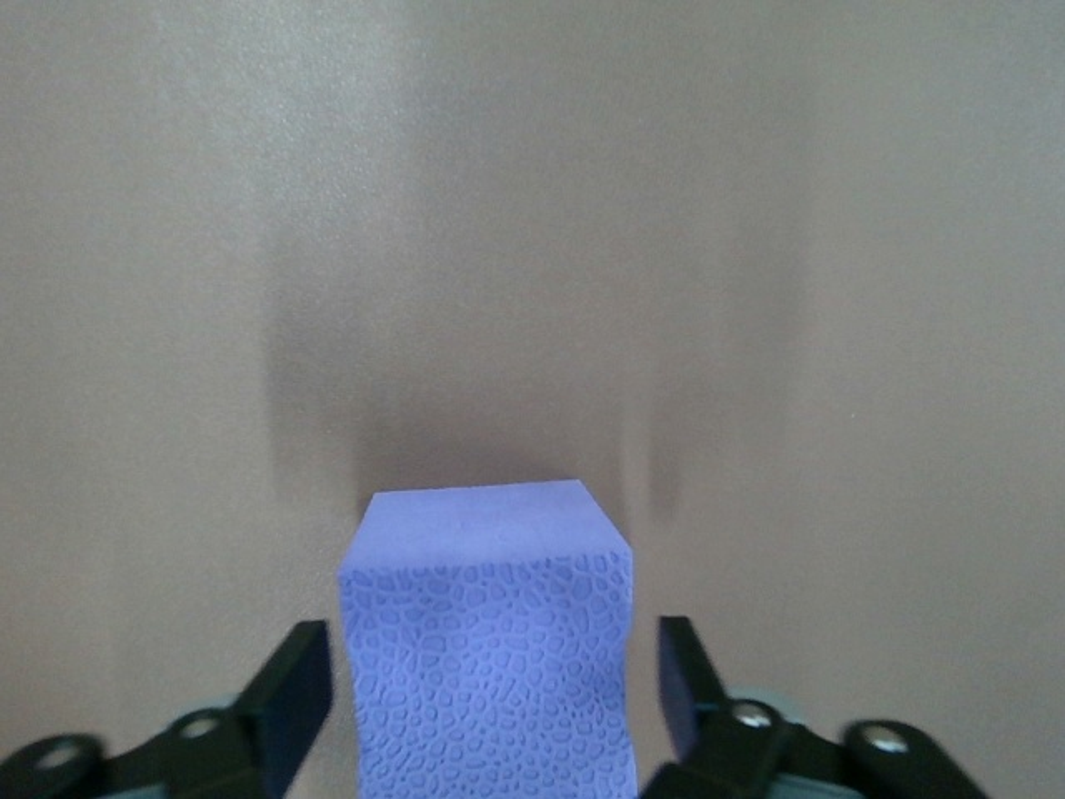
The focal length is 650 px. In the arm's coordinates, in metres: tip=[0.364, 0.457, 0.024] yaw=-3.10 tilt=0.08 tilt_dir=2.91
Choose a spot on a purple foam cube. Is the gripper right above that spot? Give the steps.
Purple foam cube: at (486, 598)
Spot straight below the gripper: (493, 636)
Error right in the image ~ -0.001 m
Error up in the image ~ 0.025 m
Image right, in the arm's axes = (cos(yaw), sin(yaw)) = (cos(-3.10), sin(-3.10)) = (-0.999, -0.042)
Image up, in the arm's axes = (-sin(yaw), cos(yaw)) = (0.042, -0.999)
Move = error right * image right + error up * image up = -0.001 * (-0.999, -0.042) + 0.025 * (0.042, -0.999) = (0.002, -0.025) m
Goal = tip + move = (0.364, 0.457) + (0.002, -0.025) = (0.366, 0.432) m
Length of the move = sqrt(0.002**2 + (-0.025)**2) = 0.025 m
Lined up (within 0.02 m)? 0.025 >= 0.02, so no
